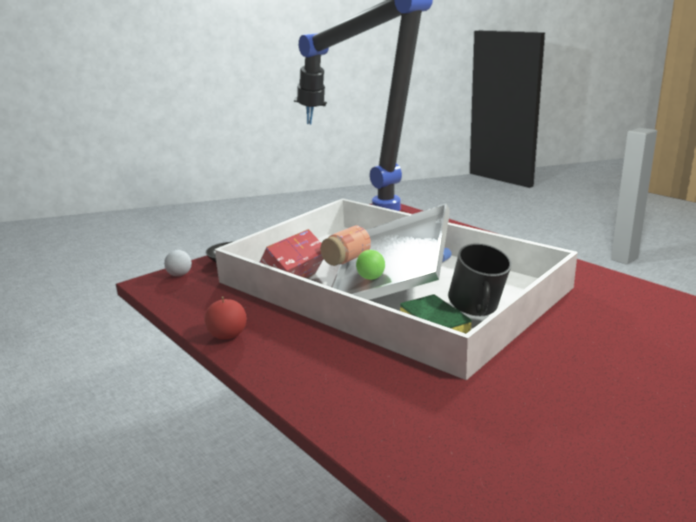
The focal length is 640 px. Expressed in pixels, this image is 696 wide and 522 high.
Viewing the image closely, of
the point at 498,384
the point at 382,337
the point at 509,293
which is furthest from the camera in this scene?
the point at 509,293

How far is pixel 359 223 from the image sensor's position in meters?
1.58

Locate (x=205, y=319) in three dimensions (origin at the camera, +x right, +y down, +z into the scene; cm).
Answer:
(-24.7, 10.2, 111.5)

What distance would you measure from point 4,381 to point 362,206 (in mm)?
1463

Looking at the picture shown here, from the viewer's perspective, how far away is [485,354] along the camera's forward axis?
1.02m

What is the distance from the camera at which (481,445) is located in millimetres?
850

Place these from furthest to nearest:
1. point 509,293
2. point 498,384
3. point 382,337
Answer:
point 509,293, point 382,337, point 498,384

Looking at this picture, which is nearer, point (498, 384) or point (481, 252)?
point (498, 384)

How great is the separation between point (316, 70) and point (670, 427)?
1.31 m

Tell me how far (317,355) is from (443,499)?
37.1 centimetres

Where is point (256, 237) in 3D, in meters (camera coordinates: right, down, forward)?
(-0.200, -0.052, 1.398)

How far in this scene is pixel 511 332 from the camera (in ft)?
3.55

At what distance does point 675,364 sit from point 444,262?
0.52 m

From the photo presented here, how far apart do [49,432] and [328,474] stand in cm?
87.0

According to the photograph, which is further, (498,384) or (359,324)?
(359,324)

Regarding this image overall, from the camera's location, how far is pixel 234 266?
1301mm

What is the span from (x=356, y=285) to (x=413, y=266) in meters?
0.12

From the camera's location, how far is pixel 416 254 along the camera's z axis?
124.2cm

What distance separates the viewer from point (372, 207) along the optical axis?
1533mm

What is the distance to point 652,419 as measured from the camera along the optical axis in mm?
884

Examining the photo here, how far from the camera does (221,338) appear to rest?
1121 mm

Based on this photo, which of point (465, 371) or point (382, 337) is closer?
point (465, 371)

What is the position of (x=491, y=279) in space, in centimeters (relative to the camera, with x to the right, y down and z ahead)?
(23.8, 3.1, 106.2)
